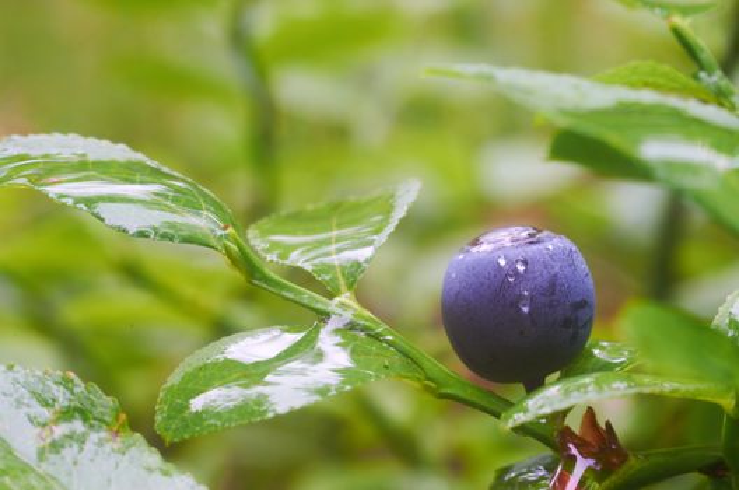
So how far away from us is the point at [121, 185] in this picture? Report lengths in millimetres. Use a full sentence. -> Looking through the camera, the point at [121, 185] is about 85 millimetres away.
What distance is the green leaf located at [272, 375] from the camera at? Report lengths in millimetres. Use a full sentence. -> The z-distance from the camera to the green leaf located at [272, 375] is 79 millimetres.
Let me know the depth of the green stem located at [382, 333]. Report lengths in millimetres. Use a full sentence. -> From the lens, the green stem located at [382, 333] is about 83 millimetres away.
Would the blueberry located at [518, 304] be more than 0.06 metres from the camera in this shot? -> yes
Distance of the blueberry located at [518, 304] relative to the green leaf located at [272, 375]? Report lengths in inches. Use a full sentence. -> The blueberry located at [518, 304] lies at a distance from the green leaf located at [272, 375] of about 0.6 inches.
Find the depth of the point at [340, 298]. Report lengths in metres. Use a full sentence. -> Relative to the camera, the point at [340, 298] sits at a depth of 0.084 metres.
